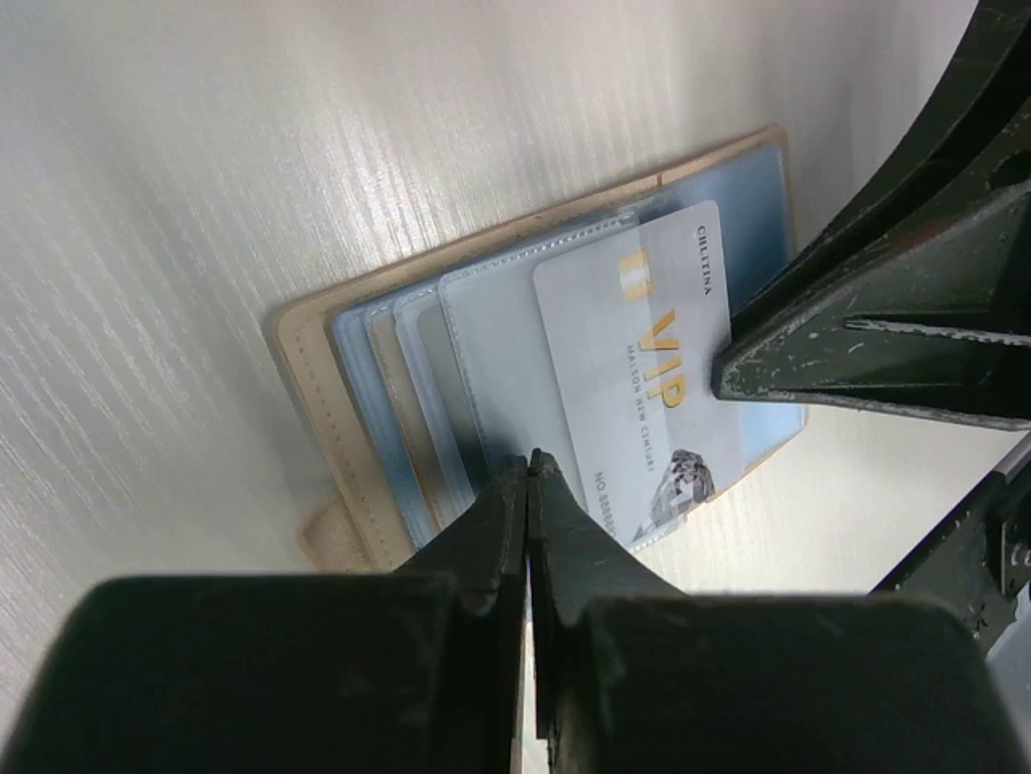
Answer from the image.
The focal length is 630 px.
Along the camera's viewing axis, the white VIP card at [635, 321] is 16 centimeters out.
